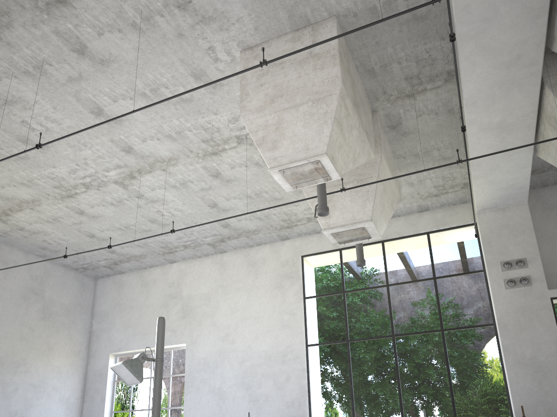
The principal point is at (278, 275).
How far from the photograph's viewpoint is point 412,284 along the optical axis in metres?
33.5

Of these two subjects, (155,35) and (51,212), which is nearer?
(155,35)

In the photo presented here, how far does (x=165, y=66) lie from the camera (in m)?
9.56

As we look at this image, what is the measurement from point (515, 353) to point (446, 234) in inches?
708

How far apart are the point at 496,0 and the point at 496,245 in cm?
783

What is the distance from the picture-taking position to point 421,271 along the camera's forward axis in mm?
34032

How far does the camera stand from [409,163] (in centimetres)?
1313

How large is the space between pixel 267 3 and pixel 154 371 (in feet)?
24.7

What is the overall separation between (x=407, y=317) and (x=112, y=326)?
64.1 feet

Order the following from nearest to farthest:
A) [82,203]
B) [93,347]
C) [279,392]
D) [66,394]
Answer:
[82,203]
[279,392]
[66,394]
[93,347]

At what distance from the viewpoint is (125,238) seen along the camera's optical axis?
679 inches

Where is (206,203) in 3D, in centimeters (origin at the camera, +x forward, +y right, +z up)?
(1494, -224, 224)

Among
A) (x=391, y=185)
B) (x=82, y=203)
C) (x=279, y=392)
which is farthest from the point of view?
(x=279, y=392)

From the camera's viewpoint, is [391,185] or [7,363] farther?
[7,363]

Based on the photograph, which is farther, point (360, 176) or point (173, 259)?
point (173, 259)

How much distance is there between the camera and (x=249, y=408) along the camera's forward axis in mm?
16340

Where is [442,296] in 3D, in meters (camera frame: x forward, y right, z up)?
(30.77, 10.56, -1.41)

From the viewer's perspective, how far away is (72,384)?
18977mm

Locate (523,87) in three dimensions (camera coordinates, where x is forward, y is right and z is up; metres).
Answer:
(9.34, 4.78, 3.68)

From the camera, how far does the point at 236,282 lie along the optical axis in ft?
59.3

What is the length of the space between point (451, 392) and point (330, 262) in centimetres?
1734

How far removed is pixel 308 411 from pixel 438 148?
8899mm

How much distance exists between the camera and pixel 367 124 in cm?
991
